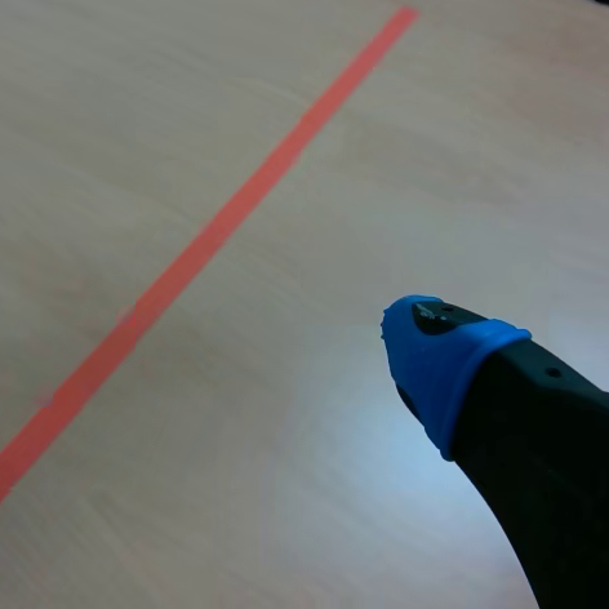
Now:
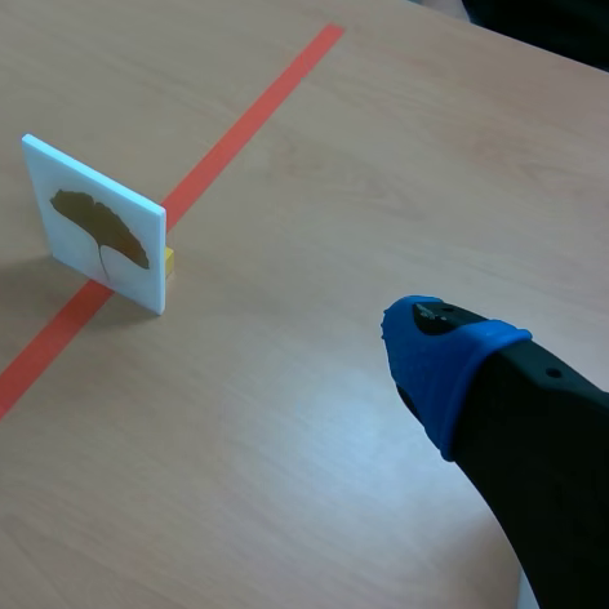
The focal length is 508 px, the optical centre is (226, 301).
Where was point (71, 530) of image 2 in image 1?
[156, 508]
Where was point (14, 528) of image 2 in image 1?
[102, 504]
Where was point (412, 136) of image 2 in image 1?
[495, 116]
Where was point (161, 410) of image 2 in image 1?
[241, 395]
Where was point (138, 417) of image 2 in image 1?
[219, 401]
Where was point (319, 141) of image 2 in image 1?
[395, 126]
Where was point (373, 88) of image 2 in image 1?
[451, 69]
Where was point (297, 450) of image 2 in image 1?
[380, 437]
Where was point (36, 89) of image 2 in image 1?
[114, 89]
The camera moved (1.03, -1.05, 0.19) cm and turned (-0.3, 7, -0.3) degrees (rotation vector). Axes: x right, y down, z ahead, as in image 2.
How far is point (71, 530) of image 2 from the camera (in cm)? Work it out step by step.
Same point in image 1: (156, 508)
Lens distortion: small
With the camera's turn undone = (156, 508) rotated by (0.3, -7, 0.3) degrees = (90, 509)
Disparity in y = 509 - 530 = -21 px
Pixels from centre = 509 - 301 = 208 px
Depth = (focal length * move down - pixels from centre * move ahead) / disparity = (508 * (-1.05) - 208 * 0.19) / (-21) = (-533.4 - 39.52) / (-21) = -572.92 / (-21) = 27.3 cm
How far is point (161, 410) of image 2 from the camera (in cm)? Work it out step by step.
Same point in image 1: (241, 395)
Lens distortion: small
With the camera's turn undone = (241, 395) rotated by (0.3, -7, 0.3) degrees = (178, 393)
Disparity in x = 178 - 161 = 17 px
Pixels from centre = 178 - 226 = -48 px
Depth = (focal length * move right - pixels from centre * move ahead) / disparity = (508 * 1.03 - (-48) * 0.19) / 17 = (523.24 - (-9.12)) / 17 = 532.36 / 17 = 31.3 cm
